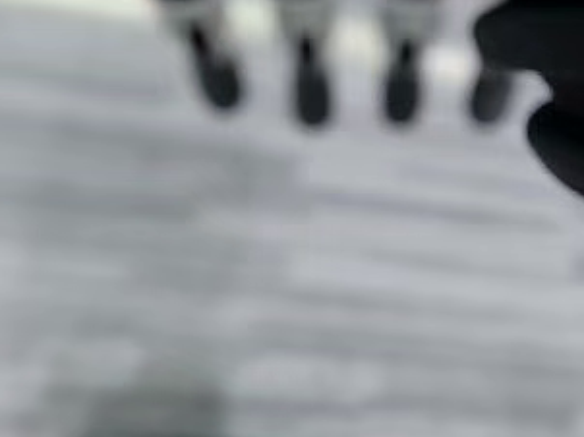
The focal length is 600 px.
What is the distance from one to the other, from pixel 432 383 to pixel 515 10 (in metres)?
0.533

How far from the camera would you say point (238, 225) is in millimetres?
596

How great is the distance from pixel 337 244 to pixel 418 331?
0.117m

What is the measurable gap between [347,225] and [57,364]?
28.4cm

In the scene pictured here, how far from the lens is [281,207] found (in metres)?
0.602

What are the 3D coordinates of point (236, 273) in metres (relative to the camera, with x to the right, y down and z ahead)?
(-0.050, 0.052, 0.585)

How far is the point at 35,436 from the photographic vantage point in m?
0.542

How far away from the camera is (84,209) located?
593 millimetres

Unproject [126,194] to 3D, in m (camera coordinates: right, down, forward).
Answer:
(-0.151, -0.022, 0.598)

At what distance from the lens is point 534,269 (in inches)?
23.75

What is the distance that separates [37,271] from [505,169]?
46.7 centimetres

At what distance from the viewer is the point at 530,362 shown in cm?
57.8

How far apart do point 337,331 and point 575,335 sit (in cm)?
24.8

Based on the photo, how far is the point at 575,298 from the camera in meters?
0.598

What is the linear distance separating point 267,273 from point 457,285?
0.189m

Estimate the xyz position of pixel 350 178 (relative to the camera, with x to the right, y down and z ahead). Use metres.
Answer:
(0.061, -0.040, 0.614)

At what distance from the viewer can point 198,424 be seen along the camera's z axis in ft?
1.806

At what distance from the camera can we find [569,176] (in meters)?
0.091
